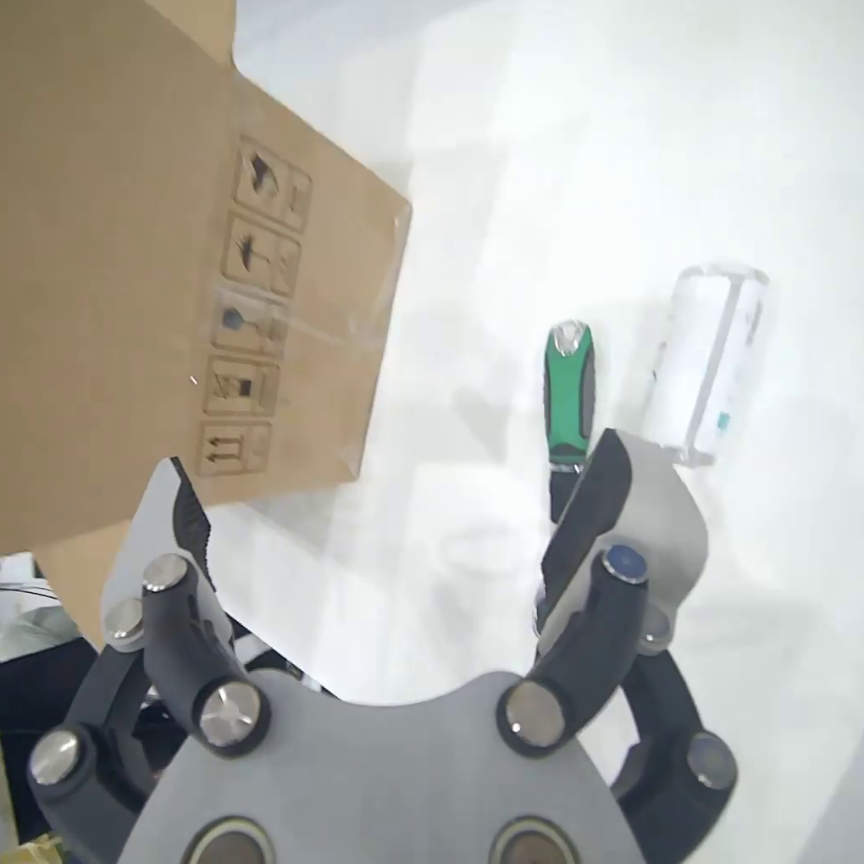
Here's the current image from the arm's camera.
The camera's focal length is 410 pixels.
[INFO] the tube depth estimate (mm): 199
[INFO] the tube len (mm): 101
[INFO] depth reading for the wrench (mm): 247
